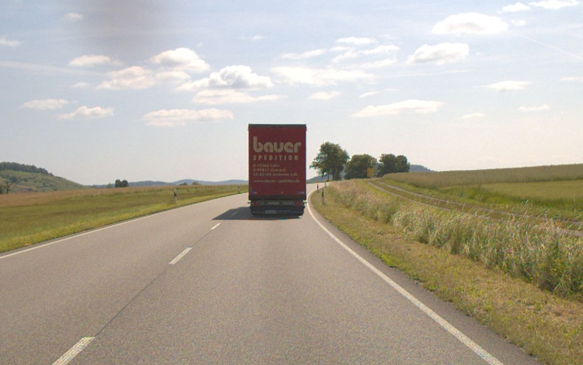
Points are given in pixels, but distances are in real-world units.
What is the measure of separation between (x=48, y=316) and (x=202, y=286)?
3329 mm

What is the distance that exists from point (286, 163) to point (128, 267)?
71.4 ft

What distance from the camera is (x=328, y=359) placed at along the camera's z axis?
758cm

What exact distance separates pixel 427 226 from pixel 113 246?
8949mm

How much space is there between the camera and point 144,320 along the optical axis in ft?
30.9

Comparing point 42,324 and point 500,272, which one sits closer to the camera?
point 42,324

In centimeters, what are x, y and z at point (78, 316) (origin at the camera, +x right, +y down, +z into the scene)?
(-245, 147, 979)

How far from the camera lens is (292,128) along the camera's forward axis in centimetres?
3673

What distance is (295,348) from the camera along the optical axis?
813cm

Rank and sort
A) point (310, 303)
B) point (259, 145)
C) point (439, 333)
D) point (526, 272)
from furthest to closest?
1. point (259, 145)
2. point (526, 272)
3. point (310, 303)
4. point (439, 333)

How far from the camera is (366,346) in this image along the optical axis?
8.19 meters

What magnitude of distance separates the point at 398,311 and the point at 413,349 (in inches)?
98.7

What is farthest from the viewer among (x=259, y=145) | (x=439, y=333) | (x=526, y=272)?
(x=259, y=145)

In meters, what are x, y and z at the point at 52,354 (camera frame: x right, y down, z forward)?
(-2.14, 1.46, 7.60)

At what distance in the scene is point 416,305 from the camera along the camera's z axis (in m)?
11.0

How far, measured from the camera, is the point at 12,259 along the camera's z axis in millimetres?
17532

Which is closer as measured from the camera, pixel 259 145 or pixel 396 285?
pixel 396 285

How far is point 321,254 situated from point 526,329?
9633mm

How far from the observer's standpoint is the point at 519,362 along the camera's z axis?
24.5ft

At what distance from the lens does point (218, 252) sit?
18790 mm

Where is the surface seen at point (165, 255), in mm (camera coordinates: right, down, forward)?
(-2643, 1464, 17904)

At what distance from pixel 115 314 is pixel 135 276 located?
157 inches

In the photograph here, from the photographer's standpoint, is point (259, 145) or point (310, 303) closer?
point (310, 303)
